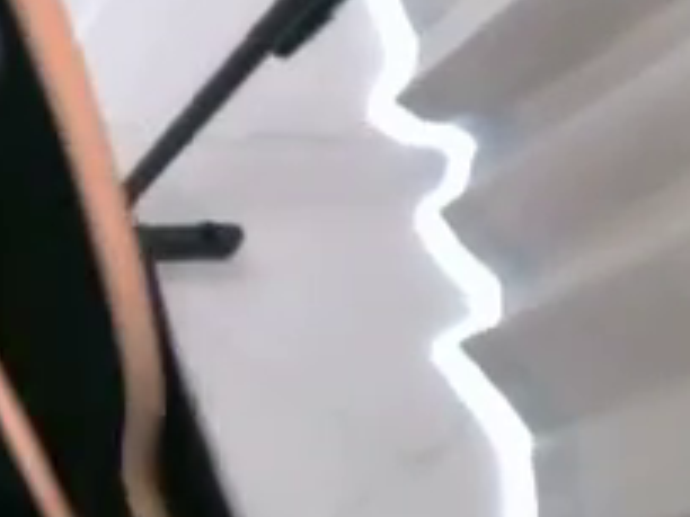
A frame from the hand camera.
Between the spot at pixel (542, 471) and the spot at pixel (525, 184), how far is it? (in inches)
14.0 inches.
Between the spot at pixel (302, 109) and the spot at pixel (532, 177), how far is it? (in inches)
12.0 inches.
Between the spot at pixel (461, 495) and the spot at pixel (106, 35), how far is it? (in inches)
27.9 inches.
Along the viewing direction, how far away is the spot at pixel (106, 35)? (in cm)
132.7 centimeters.
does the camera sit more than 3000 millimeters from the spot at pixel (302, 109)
No.
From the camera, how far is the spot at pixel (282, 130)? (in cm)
140.9 centimeters.
